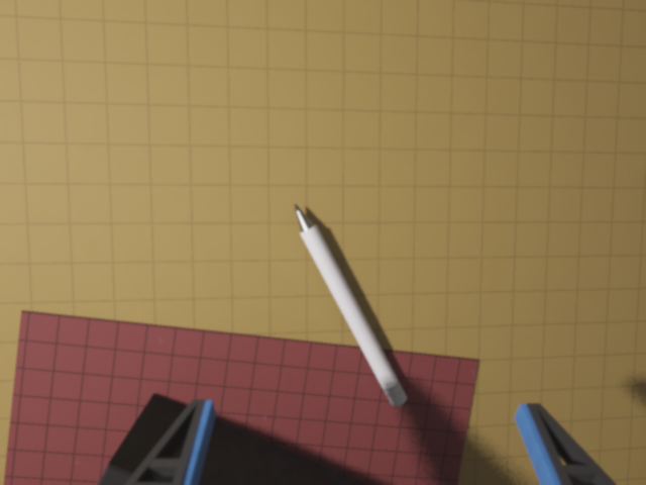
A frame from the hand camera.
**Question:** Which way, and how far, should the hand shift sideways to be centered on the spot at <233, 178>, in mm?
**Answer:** 55 mm to the left

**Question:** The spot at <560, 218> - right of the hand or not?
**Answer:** Yes

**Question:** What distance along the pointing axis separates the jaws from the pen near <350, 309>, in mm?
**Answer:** 71 mm

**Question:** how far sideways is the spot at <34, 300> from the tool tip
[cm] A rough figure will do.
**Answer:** 14 cm to the left

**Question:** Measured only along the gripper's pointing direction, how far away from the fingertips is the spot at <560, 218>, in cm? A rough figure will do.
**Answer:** 11 cm

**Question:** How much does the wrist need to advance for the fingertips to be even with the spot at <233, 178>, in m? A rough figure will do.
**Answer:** 0.10 m

